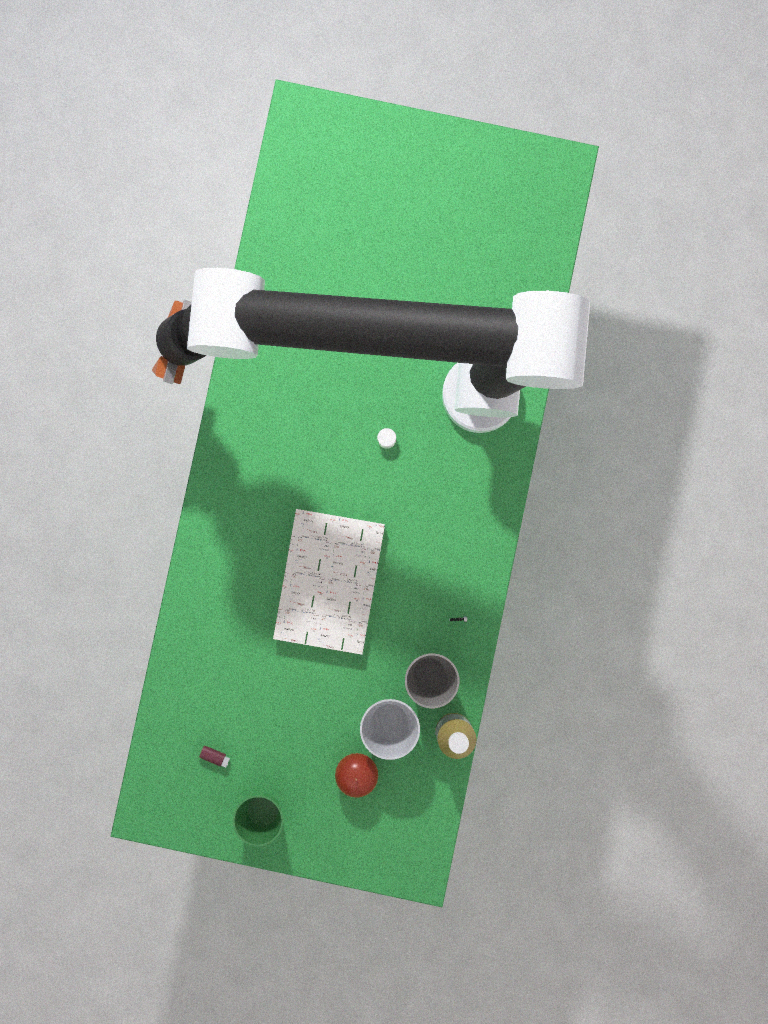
[request] Compute the depth of the cup at pixel x=258, y=819 in camera coordinates. Measure in feet. Answer in a sentence.
[reply] Relative to the camera, the cup at pixel x=258, y=819 sits at a depth of 6.4 ft.
[request] what is distance of the cylinder at pixel x=386, y=438 to the camera
Measure in feet. Answer in a sentence.
[reply] Looking through the camera, the cylinder at pixel x=386, y=438 is about 6.4 ft away.
[request] point x=690, y=771 vs point x=394, y=736, which is further away
Answer in a sentence.
[reply] Of point x=690, y=771 and point x=394, y=736, the one with the larger depth is point x=690, y=771.
[request] Please report the distance between the lens and the plug at pixel x=214, y=756. Measure in feet. Answer in a sentence.
[reply] The z-distance from the camera to the plug at pixel x=214, y=756 is 6.4 ft.
[request] From the camera, how far is point x=471, y=748? Measure in feet. Tell me briefly.
[reply] Point x=471, y=748 is at a depth of 6.1 ft.
[request] What depth does the camera see point x=265, y=827 at? Measure in feet. Answer in a sentence.
[reply] Relative to the camera, point x=265, y=827 sits at a depth of 6.4 ft.
[request] How long would a straight line from the cylinder at pixel x=386, y=438 to the cup at pixel x=258, y=819 be? Measure in feet. Answer in a sentence.
[reply] The 3D distance between the cylinder at pixel x=386, y=438 and the cup at pixel x=258, y=819 comes to 2.1 ft.
[request] is point x=481, y=431 closer than 13 ft to the camera
(Y/N)
[reply] Y.
